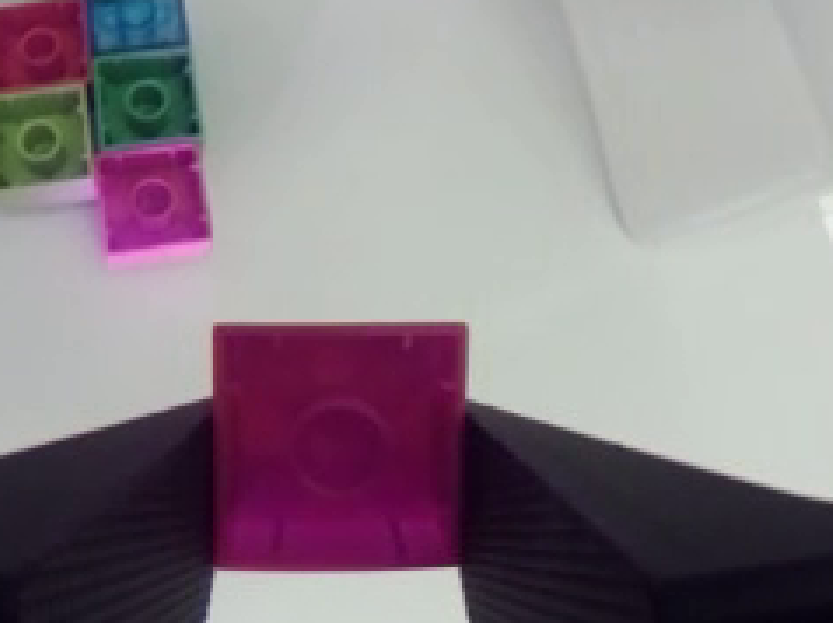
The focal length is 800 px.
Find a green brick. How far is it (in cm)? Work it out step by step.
Pixel: (145, 85)
Edge pixels: (94, 105), (195, 92)
Size in pixels = √((195 - 94)² + (105 - 92)²) = 102 px
Physical size ≈ 3.3 cm
Depth = focal length × physical size / size in pixels = 800 × 3.3 / 102 = 25.9 cm
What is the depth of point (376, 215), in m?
0.263
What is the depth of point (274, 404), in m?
0.095
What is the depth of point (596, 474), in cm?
6.6
